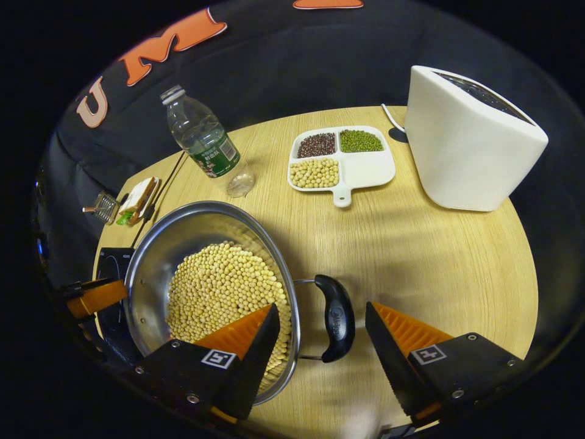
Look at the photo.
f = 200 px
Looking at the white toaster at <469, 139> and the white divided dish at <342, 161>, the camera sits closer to the white toaster.
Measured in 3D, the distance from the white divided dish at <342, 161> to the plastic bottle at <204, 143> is 19.4 cm.
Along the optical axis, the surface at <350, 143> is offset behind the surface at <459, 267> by 13.0 cm.
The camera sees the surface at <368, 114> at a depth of 35.2 cm.
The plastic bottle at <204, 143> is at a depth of 21.5 cm.
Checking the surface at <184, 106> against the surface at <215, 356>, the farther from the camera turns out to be the surface at <184, 106>.
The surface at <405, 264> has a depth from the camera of 18.2 cm.
